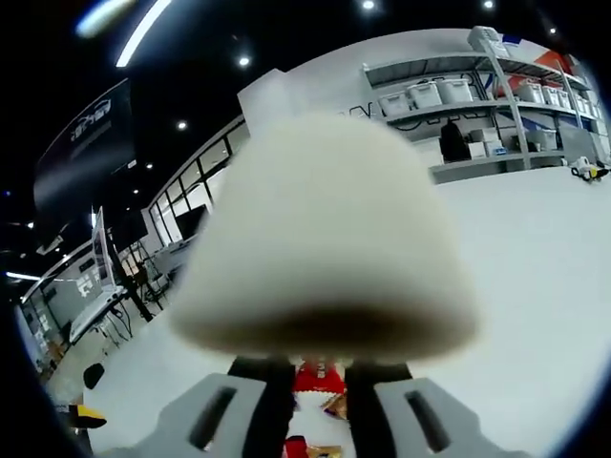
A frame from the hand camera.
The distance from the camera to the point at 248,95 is 2.12 m.
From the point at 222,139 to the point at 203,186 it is 1.15 m.
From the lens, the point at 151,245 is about 4.30 m away.
